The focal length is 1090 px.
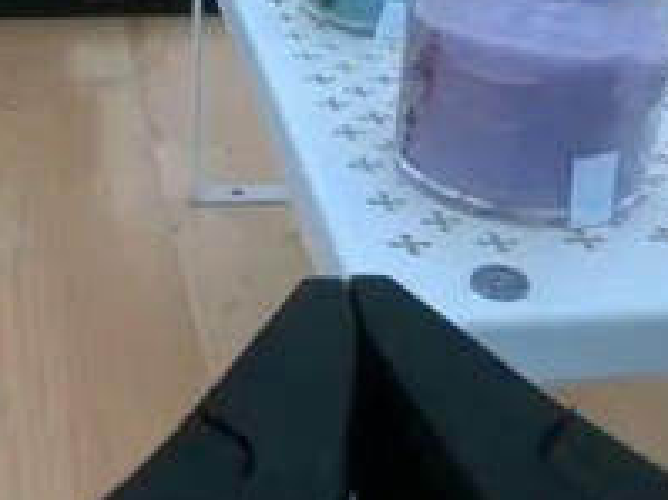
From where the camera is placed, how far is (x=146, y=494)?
0.211 feet

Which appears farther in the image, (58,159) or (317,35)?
(58,159)

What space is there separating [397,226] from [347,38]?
10.5 cm

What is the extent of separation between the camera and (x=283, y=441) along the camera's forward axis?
0.07 metres

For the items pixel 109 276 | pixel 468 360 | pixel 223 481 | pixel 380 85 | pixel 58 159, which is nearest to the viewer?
pixel 223 481

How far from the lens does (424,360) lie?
0.09 m

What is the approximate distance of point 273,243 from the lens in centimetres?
47.1

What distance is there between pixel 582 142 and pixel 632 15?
0.079ft

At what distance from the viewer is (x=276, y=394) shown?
3.12 inches

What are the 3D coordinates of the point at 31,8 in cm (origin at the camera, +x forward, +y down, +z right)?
(71.3, -16.4, -20.6)

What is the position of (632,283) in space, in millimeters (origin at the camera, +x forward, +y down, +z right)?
(187, 5, 49)

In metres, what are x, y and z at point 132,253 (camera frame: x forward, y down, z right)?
(0.453, 0.001, -0.085)

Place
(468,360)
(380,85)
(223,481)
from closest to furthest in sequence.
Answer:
1. (223,481)
2. (468,360)
3. (380,85)

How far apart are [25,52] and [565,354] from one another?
21.54 inches

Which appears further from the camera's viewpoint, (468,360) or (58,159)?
(58,159)

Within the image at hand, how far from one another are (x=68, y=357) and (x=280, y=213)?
0.14 m

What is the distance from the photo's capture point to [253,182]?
0.52 metres

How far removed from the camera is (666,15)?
0.20m

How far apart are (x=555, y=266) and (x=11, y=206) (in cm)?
34.3

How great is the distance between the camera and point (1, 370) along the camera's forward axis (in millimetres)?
377

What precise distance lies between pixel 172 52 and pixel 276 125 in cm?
44.7

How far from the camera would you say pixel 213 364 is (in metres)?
0.39

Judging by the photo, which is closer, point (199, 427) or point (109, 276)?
point (199, 427)
